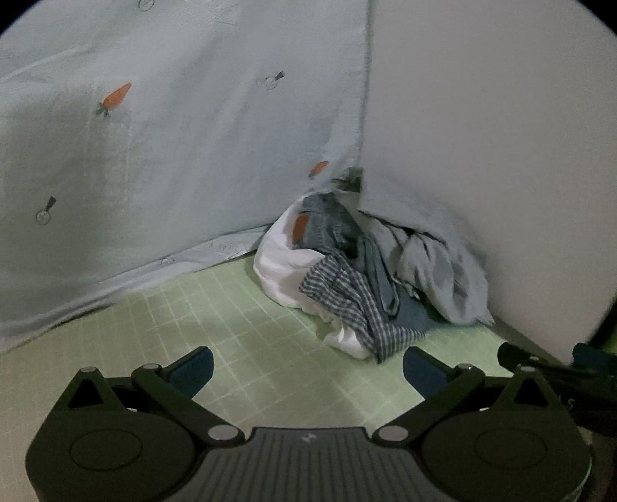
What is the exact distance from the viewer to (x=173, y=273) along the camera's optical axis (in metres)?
0.543

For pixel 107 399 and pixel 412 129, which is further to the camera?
pixel 412 129

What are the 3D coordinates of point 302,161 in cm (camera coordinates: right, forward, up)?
(-0.7, 62.8, 25.0)

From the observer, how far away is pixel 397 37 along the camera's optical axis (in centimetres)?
44.7

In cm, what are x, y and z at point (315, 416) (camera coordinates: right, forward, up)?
(1.2, 33.2, -18.6)

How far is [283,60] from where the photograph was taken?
1.464 ft

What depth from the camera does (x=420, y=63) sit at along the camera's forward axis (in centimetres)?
44.1

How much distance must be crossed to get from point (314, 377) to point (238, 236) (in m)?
0.383

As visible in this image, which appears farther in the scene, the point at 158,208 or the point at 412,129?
the point at 412,129

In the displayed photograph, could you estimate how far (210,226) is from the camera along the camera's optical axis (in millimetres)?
565

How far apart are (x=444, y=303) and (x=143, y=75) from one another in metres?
0.577

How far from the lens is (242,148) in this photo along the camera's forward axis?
51.2 cm

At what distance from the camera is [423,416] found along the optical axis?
62 mm

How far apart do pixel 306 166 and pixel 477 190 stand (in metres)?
0.384

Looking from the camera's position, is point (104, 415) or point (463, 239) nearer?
point (104, 415)

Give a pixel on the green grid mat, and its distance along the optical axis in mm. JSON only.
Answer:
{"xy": [246, 347], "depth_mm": 423}

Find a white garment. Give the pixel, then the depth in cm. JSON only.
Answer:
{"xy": [282, 259], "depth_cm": 50.9}

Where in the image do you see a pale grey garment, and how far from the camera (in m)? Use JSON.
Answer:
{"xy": [444, 269], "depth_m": 0.405}

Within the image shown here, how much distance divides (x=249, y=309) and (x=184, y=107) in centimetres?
36.8

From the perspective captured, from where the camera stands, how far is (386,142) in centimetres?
59.7

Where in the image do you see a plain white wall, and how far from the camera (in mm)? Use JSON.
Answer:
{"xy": [482, 134], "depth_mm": 408}
